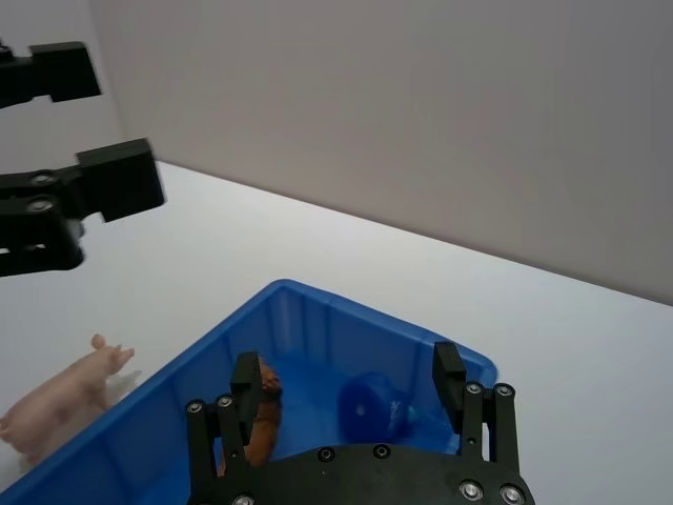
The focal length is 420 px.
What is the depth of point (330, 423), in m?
0.301
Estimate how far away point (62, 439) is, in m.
0.277
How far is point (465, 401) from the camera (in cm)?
14.6
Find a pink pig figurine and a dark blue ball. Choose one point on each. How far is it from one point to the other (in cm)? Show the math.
Pink pig figurine: pixel (63, 396), depth ≈ 27.4 cm
Dark blue ball: pixel (368, 409), depth ≈ 27.1 cm
Difference across the image ≈ 20.4 cm
Depth difference = 27.4 - 27.1 = 0.3 cm
Total distance = sqrt(difference across the image^2 + depth difference^2) = sqrt(20.4^2 + 0.3^2) = 20.4 cm
